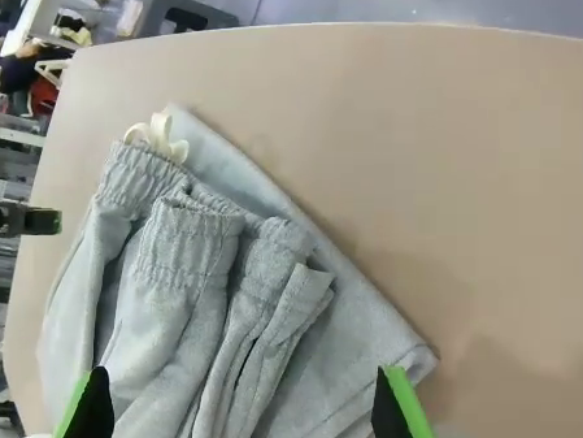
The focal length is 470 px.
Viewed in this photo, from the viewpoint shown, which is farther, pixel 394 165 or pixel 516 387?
pixel 394 165

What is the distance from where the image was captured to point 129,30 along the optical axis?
1.78 m

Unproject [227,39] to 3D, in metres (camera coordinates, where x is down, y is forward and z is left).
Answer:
(-0.145, 0.360, 0.049)

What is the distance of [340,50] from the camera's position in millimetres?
270

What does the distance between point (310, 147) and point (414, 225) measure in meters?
0.09

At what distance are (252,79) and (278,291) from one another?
16.9cm

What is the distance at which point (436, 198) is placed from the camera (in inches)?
8.29

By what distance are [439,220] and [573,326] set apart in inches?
3.05

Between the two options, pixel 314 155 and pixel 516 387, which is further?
pixel 314 155

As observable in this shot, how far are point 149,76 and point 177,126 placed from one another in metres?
0.12

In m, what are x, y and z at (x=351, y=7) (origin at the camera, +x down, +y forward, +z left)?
(-0.707, 1.467, -0.209)

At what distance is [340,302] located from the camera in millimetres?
232

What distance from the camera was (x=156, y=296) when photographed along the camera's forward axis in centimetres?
24.8

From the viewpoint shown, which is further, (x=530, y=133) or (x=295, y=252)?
(x=295, y=252)

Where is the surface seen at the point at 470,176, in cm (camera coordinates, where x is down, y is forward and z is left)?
(-2.0, 20.0, -8.0)

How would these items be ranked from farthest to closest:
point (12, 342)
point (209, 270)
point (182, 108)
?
1. point (12, 342)
2. point (182, 108)
3. point (209, 270)

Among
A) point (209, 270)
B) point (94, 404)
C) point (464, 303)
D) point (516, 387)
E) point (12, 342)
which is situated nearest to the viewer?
point (94, 404)

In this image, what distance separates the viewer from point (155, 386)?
0.765 feet

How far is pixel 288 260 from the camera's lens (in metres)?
0.23

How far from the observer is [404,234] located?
22.0cm

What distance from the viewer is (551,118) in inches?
6.90

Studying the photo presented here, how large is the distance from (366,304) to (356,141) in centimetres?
8.7
